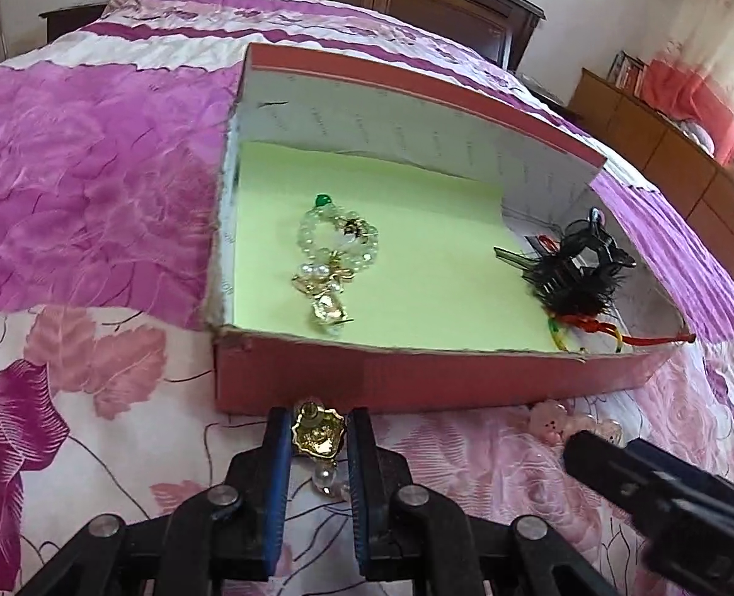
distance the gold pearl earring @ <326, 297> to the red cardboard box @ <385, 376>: 61 mm.
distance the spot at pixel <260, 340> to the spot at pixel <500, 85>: 1386 mm.
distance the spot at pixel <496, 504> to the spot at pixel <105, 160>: 272 mm.
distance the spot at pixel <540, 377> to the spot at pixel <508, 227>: 171 mm.
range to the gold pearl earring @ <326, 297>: 165 mm.
